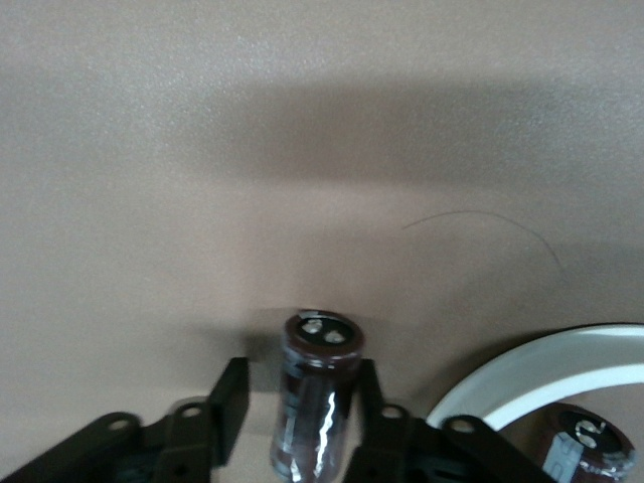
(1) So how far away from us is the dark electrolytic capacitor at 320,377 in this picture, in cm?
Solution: Roughly 13.0 cm from the viewpoint.
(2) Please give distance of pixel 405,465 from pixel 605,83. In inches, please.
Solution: Best guess: 5.2 in.
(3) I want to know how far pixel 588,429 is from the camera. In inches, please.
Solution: The depth is 6.0 in.
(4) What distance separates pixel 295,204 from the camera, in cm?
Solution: Roughly 14.0 cm.
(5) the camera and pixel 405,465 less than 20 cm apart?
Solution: yes
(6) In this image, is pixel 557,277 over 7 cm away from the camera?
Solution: yes
